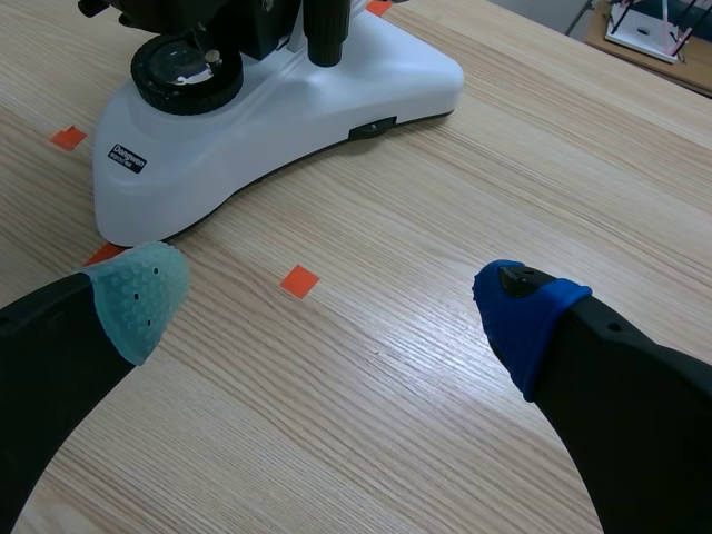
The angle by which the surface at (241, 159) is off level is 85 degrees.
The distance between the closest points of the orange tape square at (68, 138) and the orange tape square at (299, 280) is 19.5 centimeters.
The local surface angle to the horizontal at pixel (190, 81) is 5 degrees.
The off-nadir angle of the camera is 27 degrees.
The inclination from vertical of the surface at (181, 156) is 65 degrees.
